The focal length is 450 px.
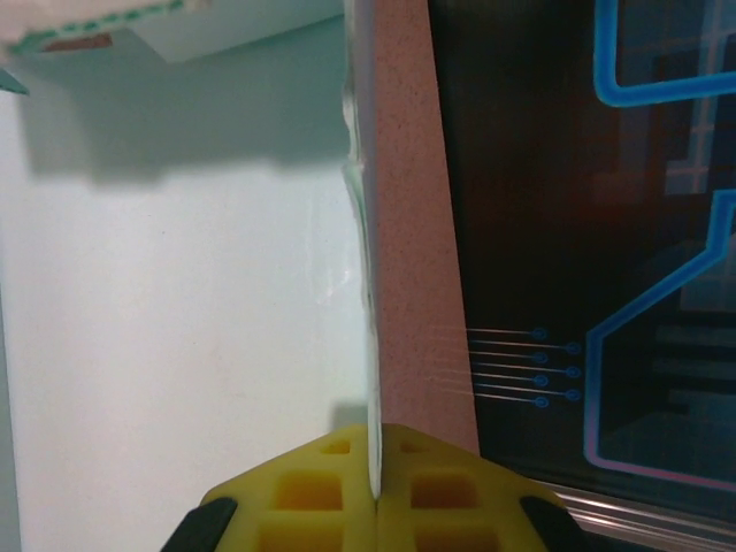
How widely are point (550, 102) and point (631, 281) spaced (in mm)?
213

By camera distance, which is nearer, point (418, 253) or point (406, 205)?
point (406, 205)

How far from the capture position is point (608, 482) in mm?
626

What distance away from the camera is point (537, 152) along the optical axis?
1.538ft

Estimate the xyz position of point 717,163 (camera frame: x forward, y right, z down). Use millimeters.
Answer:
(411, 320, -108)

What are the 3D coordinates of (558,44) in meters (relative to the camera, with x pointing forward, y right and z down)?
(0.418, 0.177, -0.221)

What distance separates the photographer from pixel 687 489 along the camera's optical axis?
22.89 inches

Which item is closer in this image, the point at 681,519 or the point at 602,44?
the point at 602,44

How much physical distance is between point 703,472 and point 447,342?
0.379 meters

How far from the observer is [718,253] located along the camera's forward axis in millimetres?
444

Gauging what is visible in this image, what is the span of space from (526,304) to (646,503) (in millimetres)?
344

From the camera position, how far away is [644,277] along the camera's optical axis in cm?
48.3

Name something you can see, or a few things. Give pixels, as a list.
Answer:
- paper box (173, 299)

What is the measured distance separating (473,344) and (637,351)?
0.195 meters

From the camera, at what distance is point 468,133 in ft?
1.600

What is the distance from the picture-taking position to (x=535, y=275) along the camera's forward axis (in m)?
0.532

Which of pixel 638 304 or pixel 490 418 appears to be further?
pixel 490 418

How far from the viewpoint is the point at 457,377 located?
54.3cm
